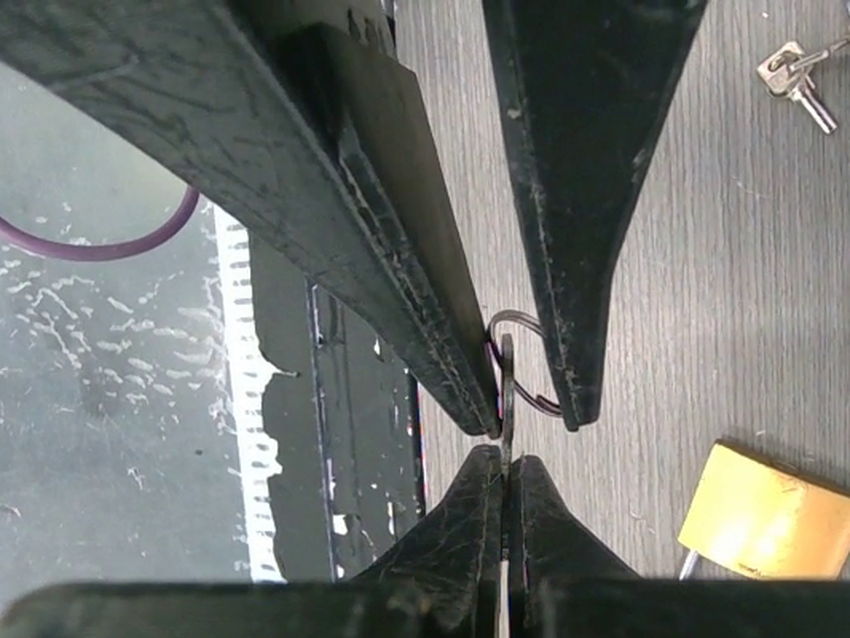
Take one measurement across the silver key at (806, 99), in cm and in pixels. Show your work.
Actual span ~ 4.0 cm
Opposite edges: (774, 54), (831, 132)
Apparent span = sqrt((831 - 774)**2 + (132 - 54)**2) = 97 px
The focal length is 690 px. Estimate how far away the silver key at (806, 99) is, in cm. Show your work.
Depth = focal length * actual span / apparent span = 690 * 4.0 / 97 = 28.5 cm
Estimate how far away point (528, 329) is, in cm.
34.0
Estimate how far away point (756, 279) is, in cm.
29.7
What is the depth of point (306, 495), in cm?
40.9
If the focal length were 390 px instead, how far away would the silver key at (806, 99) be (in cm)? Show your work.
Depth = focal length * actual span / apparent span = 390 * 4.0 / 97 = 16.1 cm
